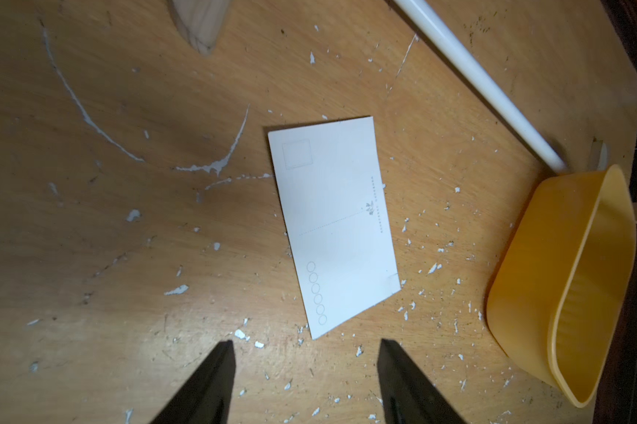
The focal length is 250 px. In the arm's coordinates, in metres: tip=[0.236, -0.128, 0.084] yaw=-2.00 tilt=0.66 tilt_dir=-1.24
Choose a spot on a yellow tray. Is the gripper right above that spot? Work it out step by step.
Yellow tray: pixel (557, 291)
Where the gripper would land: (245, 293)
Gap right in the image: about 0.279 m
Gap up in the image: about -0.025 m
Image right, in the arm's axes = (cos(yaw), sin(yaw)) = (cos(-2.00), sin(-2.00)) = (-0.416, -0.909)
Image up, in the arm's axes = (-sin(yaw), cos(yaw)) = (0.909, -0.416)
Move = gap right * image right + gap up * image up = 0.279 * (-0.416, -0.909) + (-0.025) * (0.909, -0.416) = (-0.139, -0.243) m
Goal = tip + move = (0.236, -0.128) + (-0.139, -0.243) = (0.097, -0.371) m
Distance to move = sqrt((-0.139)^2 + (-0.243)^2) = 0.280 m
Lined up (within 0.02 m)? 0.280 >= 0.02, so no
